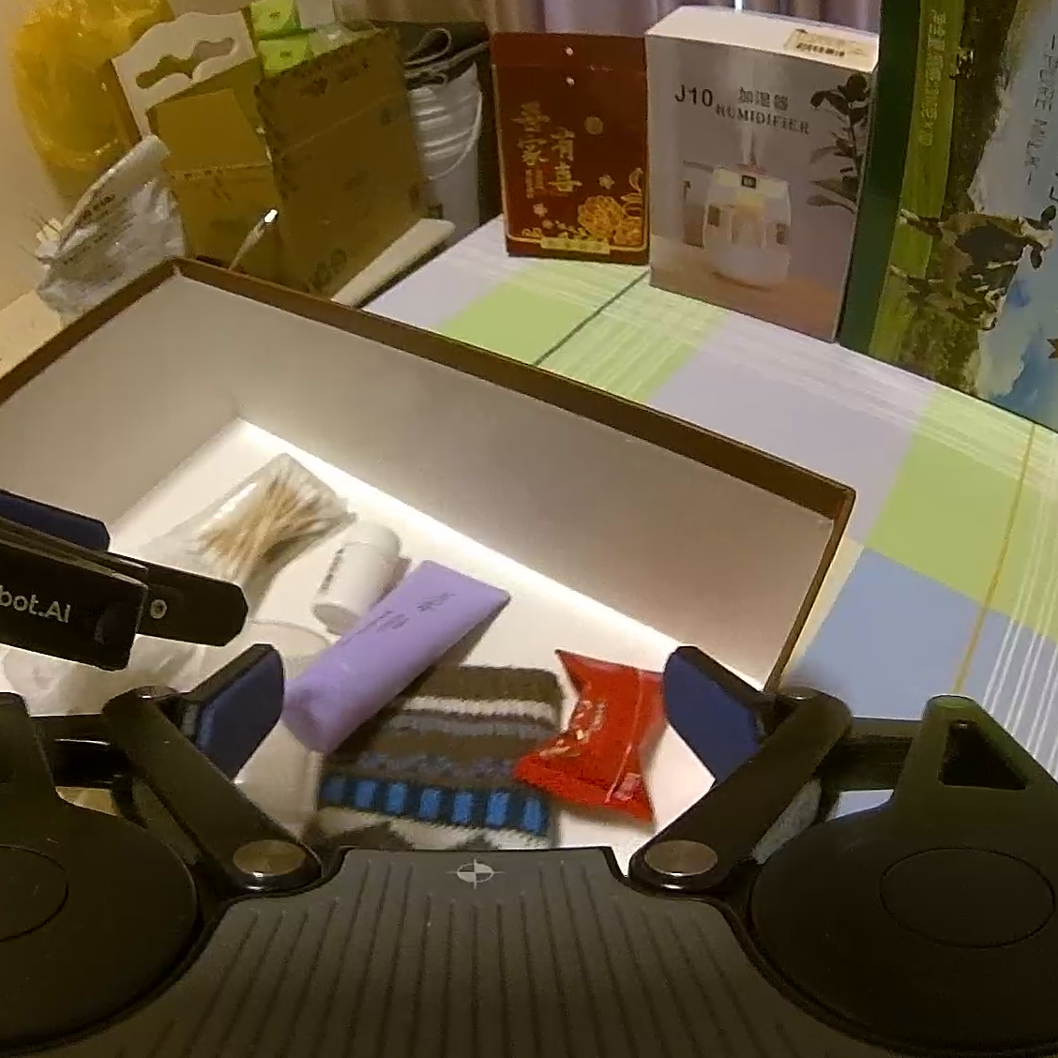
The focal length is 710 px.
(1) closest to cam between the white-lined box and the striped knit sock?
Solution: striped knit sock
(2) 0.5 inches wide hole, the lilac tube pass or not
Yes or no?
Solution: no
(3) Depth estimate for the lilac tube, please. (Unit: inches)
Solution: 10.1
